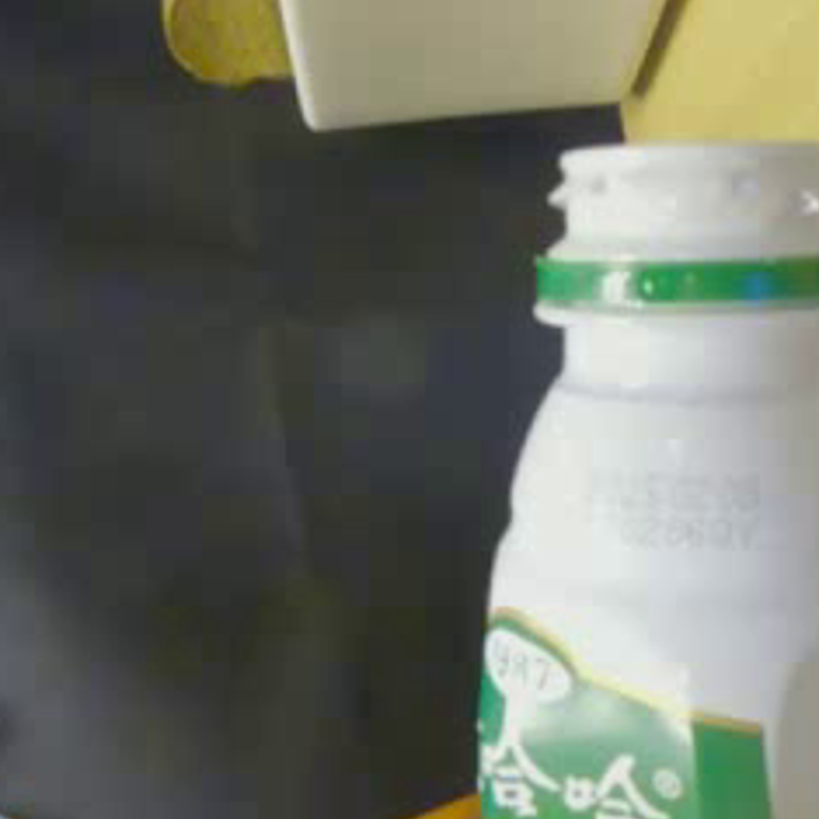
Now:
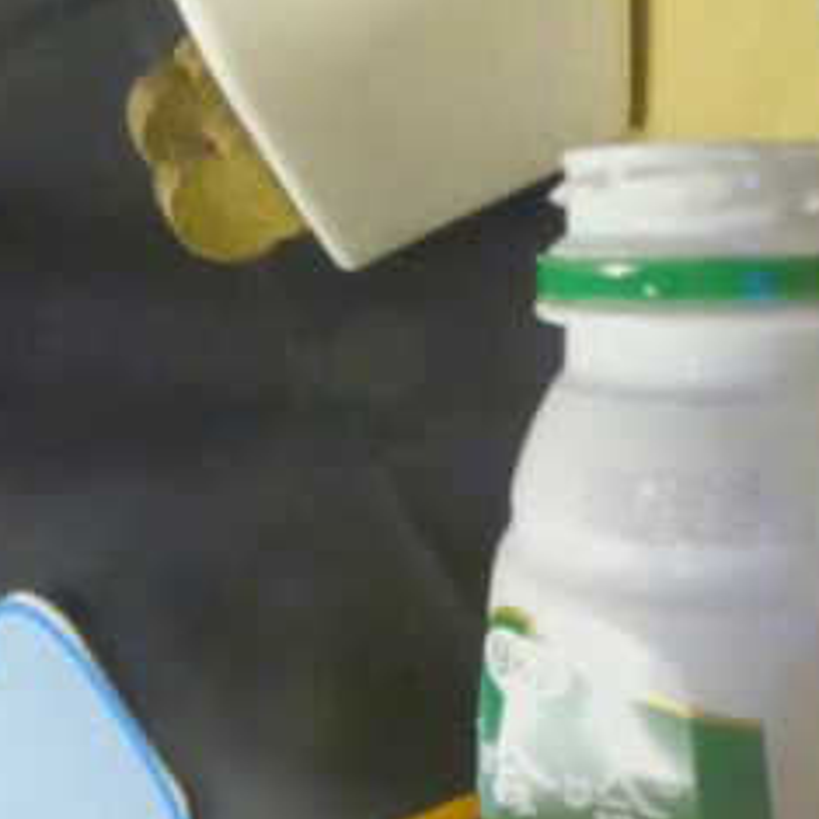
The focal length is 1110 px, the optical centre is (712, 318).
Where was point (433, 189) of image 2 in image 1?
[424, 80]
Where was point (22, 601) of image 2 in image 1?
out of view
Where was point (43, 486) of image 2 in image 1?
out of view
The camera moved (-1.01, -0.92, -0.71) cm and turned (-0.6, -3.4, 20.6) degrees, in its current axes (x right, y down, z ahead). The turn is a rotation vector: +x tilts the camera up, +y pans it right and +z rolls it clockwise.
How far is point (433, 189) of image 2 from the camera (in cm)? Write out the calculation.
In image 1: (424, 80)
Lens distortion: too large to triangulate
Depth by eye ≈ 47.4 cm
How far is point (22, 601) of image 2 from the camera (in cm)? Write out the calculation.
In image 1: out of view, so can't triangulate
Depth by eye ≈ 46.5 cm
